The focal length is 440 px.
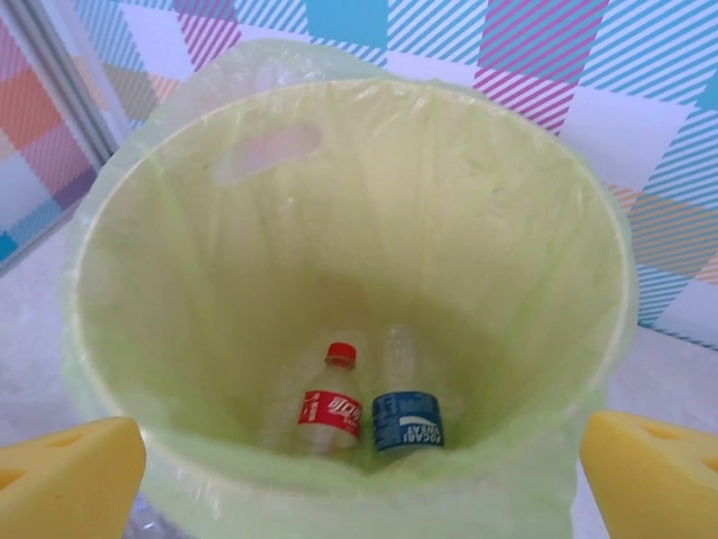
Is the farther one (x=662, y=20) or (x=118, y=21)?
(x=118, y=21)

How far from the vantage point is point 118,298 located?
0.217m

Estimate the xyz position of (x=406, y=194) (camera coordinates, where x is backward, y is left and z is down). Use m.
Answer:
(-0.354, -0.042, -0.061)

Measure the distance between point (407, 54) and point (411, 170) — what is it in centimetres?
15.3

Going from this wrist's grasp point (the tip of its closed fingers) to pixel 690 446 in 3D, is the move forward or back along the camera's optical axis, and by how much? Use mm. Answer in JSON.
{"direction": "back", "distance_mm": 20}

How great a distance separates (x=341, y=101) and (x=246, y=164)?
79mm

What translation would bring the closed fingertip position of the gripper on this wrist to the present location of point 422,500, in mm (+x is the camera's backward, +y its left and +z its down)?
(-41, -19, 35)

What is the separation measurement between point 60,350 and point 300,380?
0.295 metres

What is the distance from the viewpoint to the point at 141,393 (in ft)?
0.580

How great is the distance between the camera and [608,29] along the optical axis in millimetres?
333

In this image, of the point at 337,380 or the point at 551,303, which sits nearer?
the point at 551,303

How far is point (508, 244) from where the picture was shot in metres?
0.311

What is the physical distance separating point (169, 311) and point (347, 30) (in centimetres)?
31.7

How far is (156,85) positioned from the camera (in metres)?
0.602

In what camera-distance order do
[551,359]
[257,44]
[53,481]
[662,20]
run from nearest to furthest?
[53,481]
[551,359]
[257,44]
[662,20]

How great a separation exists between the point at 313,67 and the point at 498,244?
0.178 metres

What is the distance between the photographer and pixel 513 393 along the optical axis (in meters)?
0.298

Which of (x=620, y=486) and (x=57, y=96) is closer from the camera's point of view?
(x=620, y=486)

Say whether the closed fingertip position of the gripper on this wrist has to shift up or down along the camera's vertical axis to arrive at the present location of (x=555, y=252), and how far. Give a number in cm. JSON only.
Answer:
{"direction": "up", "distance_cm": 4.6}

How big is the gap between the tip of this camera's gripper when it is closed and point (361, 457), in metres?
0.316

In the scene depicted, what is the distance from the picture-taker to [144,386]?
0.186 metres

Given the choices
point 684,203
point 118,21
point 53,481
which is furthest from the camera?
point 118,21

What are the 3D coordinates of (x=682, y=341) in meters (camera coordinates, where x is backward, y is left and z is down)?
(-0.496, -0.374, 0.080)

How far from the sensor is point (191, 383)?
302 mm

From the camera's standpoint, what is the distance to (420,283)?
0.412 metres

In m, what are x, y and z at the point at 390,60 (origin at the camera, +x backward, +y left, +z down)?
(-0.428, -0.036, -0.206)

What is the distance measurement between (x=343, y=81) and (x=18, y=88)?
58.5 centimetres
